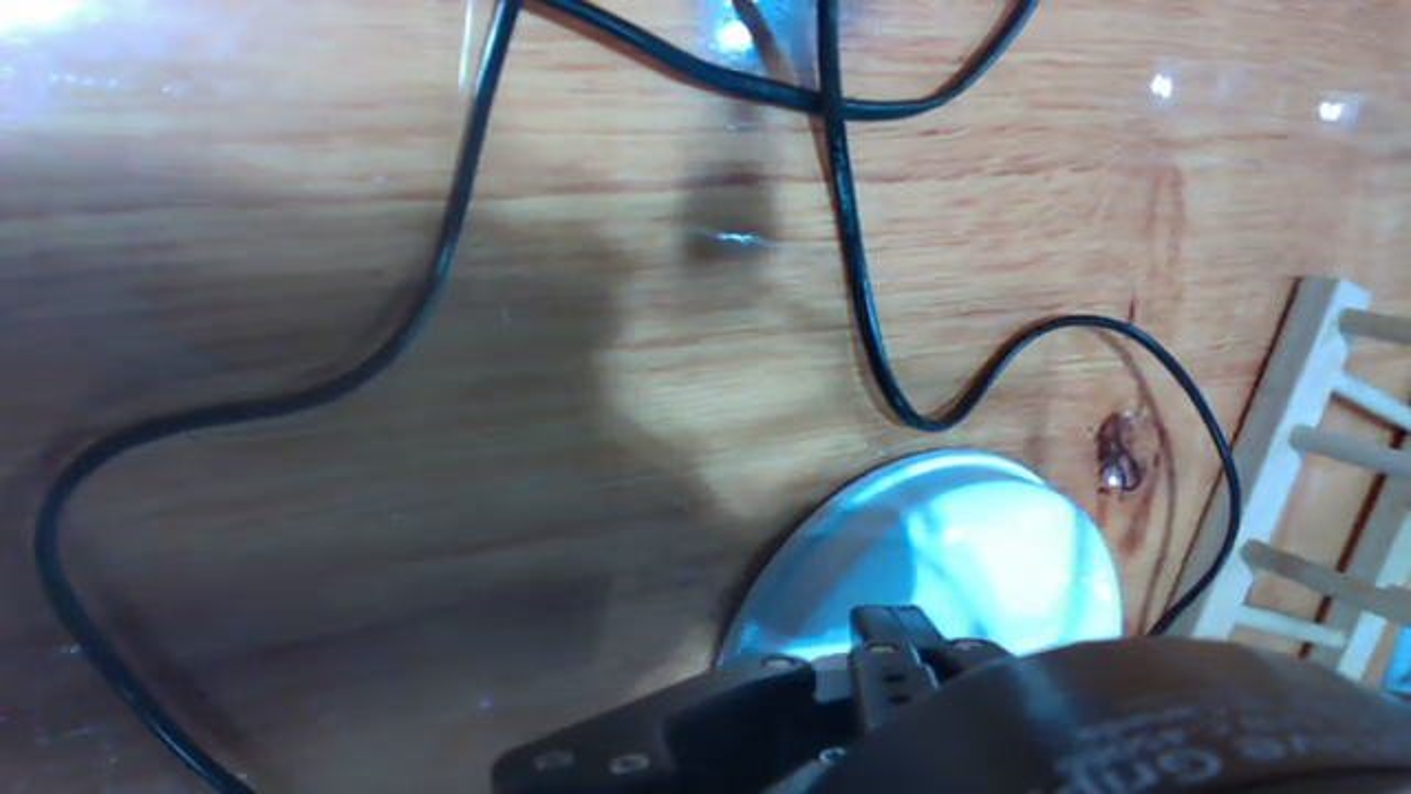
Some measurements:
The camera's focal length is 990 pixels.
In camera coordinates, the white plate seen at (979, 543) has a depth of 27.3 cm.
